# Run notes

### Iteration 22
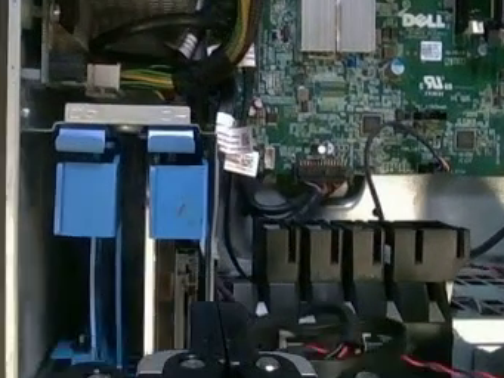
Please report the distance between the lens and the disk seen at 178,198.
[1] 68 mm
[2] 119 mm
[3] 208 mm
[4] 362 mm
3


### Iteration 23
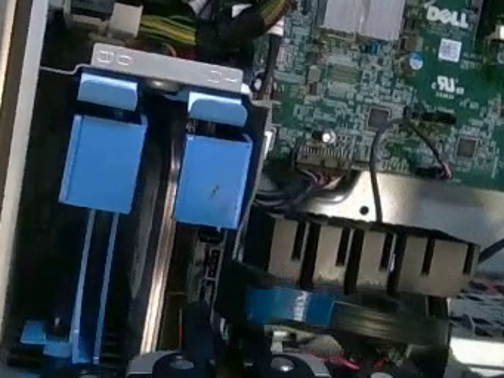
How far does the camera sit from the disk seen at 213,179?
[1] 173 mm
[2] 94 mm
1

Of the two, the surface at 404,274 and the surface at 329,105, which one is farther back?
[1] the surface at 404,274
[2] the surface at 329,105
2

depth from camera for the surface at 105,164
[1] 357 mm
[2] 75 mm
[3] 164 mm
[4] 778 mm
3

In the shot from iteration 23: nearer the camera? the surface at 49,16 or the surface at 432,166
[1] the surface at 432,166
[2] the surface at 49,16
2


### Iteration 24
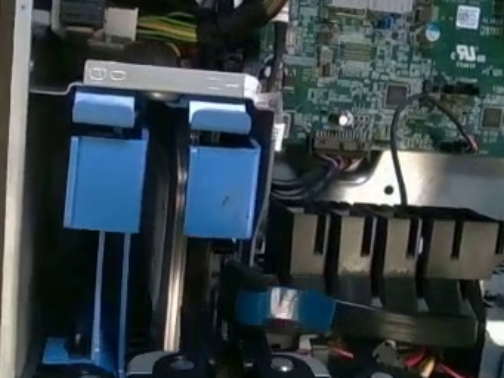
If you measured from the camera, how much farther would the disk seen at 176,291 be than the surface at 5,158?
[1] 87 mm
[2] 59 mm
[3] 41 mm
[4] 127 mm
3

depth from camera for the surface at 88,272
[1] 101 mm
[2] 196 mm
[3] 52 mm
2

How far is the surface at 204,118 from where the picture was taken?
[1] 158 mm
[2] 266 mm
1

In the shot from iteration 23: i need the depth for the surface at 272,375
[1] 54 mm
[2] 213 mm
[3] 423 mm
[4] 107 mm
4

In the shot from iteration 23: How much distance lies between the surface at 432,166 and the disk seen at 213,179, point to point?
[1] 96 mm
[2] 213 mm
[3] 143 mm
2


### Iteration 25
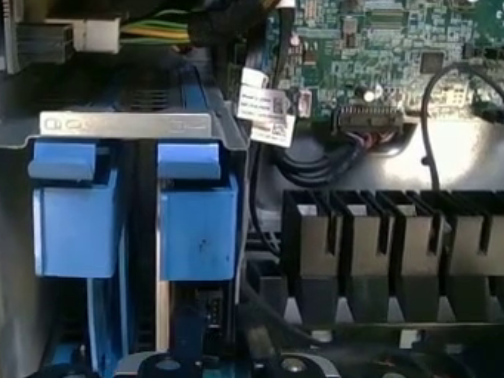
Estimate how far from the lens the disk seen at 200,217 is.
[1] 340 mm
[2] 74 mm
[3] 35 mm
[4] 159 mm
4

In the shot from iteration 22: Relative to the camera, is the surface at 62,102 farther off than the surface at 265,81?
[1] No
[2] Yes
1

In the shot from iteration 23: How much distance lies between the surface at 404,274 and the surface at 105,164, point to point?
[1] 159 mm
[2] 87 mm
1

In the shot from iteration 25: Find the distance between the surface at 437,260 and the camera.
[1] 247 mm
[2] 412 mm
1

